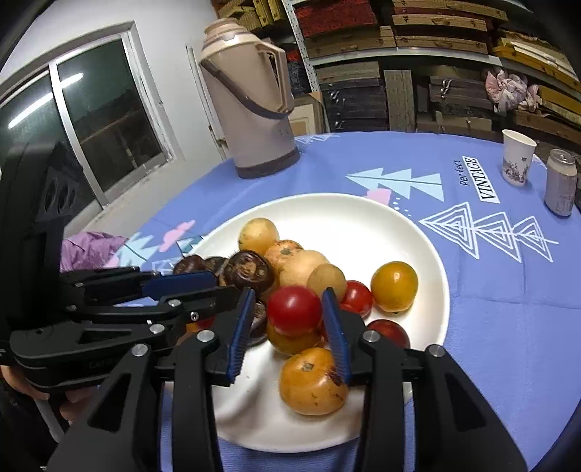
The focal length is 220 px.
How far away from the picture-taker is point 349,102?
3.647 feet

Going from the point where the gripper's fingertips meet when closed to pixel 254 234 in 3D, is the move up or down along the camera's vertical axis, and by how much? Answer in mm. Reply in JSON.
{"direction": "up", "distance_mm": 41}

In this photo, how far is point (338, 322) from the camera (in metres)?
0.09

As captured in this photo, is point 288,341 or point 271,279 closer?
point 288,341

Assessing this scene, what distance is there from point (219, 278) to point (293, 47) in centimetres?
172.0

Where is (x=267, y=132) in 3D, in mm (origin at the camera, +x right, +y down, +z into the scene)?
(-40, -215, 415)

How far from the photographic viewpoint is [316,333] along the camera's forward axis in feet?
0.44

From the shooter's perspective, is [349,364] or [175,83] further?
[175,83]

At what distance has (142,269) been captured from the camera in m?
0.31

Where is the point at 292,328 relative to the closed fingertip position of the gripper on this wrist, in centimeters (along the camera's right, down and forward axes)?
(0.2, 0.9, -2.2)

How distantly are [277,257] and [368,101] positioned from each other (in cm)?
127.8

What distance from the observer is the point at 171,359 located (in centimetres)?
6.7

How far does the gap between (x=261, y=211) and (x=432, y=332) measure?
22.4 cm

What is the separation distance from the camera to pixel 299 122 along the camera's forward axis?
1.25 m

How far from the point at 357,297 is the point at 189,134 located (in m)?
1.50

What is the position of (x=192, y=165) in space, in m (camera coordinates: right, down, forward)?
(-0.633, -0.491, 1.341)

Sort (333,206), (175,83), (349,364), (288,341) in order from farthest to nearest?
(175,83)
(333,206)
(288,341)
(349,364)

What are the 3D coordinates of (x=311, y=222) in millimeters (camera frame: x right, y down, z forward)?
(28, -19, 258)

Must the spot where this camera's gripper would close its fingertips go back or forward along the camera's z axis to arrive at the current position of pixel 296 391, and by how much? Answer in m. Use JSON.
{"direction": "back", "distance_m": 0.028}

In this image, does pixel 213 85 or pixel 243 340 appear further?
pixel 213 85

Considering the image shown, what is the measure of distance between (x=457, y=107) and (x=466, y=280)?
3.945ft

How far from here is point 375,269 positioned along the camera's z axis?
19.0cm

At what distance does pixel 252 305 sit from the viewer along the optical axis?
109 mm

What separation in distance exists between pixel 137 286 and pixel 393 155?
0.45 m

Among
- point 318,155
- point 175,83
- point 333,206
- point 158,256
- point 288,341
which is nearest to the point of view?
point 288,341

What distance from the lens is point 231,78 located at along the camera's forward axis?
335mm

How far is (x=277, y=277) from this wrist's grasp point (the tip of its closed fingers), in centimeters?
5.5
